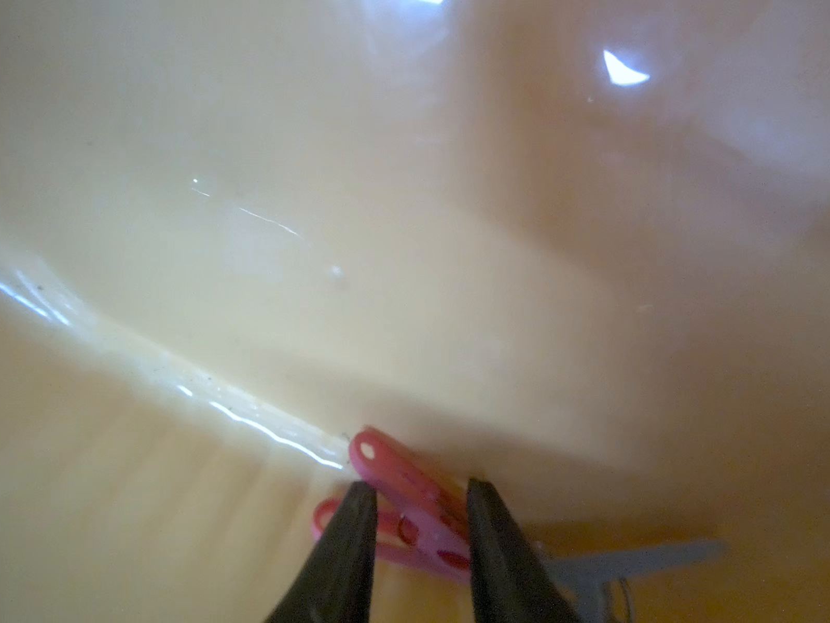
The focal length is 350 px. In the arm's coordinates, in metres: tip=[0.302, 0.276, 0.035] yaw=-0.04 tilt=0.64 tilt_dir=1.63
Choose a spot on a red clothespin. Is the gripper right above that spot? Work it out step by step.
Red clothespin: at (401, 475)
Spot straight below the gripper: (424, 494)
Offset right in the image ≈ -0.007 m
Offset up in the image ≈ 0.005 m
Image right, in the arm's axes = (cos(yaw), sin(yaw)) = (cos(-0.04), sin(-0.04)) = (0.999, -0.040)
Image up, in the arm's axes = (-sin(yaw), cos(yaw)) = (0.040, 0.999)
Move = offset right × image right + offset up × image up = -0.007 × (0.999, -0.040) + 0.005 × (0.040, 0.999) = (-0.007, 0.005) m
Goal = tip + move = (0.302, 0.276) + (-0.007, 0.005) = (0.295, 0.281) m
Length of the move = √((-0.007)² + 0.005²) = 0.009 m
Lined up (within 0.02 m)? 0.009 < 0.02, so yes
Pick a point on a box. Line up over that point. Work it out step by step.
Box: at (250, 215)
Spot straight below the gripper: (424, 494)
Offset right in the image ≈ -0.037 m
Offset up in the image ≈ 0.065 m
Image right, in the arm's axes = (cos(yaw), sin(yaw)) = (cos(-0.04), sin(-0.04)) = (0.999, -0.040)
Image up, in the arm's axes = (-sin(yaw), cos(yaw)) = (0.040, 0.999)
Move = offset right × image right + offset up × image up = -0.037 × (0.999, -0.040) + 0.065 × (0.040, 0.999) = (-0.034, 0.066) m
Goal = tip + move = (0.302, 0.276) + (-0.034, 0.066) = (0.268, 0.342) m
Length of the move = √((-0.034)² + 0.066²) = 0.074 m
Lined up before the move (within 0.02 m)? 0.074 ≥ 0.02, so no
